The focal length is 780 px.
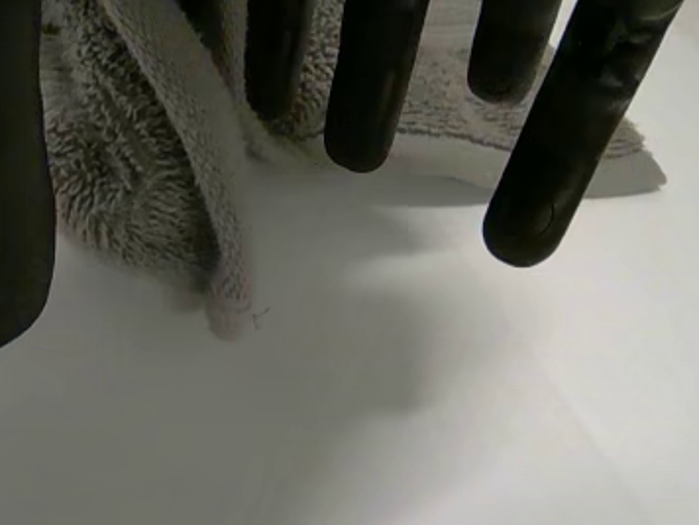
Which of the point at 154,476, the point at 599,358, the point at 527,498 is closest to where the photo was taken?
the point at 154,476

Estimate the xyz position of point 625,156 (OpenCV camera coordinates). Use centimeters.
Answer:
(10.8, -4.2, 31.8)

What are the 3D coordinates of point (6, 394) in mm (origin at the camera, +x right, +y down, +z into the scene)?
(-59, 23, 128)

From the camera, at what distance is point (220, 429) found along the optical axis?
144 millimetres

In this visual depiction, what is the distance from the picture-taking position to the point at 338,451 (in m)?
0.154

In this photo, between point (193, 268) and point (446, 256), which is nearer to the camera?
point (193, 268)

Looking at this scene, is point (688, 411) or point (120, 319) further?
point (688, 411)

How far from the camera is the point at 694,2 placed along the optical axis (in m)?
0.644

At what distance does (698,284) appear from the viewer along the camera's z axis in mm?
286

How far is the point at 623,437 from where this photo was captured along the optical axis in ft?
0.673

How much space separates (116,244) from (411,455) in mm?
75

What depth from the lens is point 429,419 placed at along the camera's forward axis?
6.77 inches

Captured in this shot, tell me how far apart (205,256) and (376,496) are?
5.9 cm

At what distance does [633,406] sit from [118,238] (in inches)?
5.72

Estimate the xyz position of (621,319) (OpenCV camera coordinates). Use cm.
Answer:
(8.1, 1.7, 24.1)

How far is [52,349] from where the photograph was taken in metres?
0.137

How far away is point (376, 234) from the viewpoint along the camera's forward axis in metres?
0.200

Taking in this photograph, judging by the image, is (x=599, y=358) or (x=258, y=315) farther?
(x=599, y=358)

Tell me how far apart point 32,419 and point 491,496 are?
0.097 meters

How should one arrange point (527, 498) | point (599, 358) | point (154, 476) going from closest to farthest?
1. point (154, 476)
2. point (527, 498)
3. point (599, 358)

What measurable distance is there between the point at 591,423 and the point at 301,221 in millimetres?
90

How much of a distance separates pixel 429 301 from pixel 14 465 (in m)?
0.107

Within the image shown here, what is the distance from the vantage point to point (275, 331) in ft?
0.539
